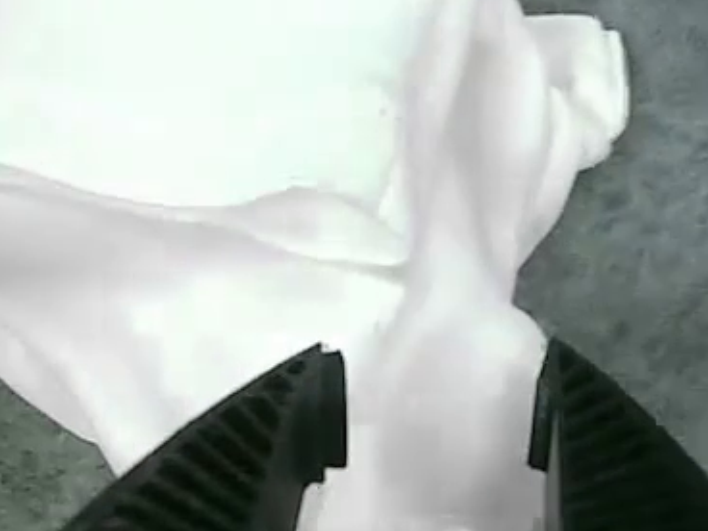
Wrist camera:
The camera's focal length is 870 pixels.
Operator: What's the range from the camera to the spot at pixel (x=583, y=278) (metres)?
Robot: roughly 0.192 m
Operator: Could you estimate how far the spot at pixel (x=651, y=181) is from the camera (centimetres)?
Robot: roughly 18.4 cm
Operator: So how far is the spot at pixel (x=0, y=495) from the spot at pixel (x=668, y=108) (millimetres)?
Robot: roughly 175 mm
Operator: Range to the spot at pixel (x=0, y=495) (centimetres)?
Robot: roughly 21.1 cm
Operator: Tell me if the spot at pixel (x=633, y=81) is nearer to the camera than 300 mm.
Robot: yep
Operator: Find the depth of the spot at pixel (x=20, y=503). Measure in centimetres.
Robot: roughly 21.2 cm
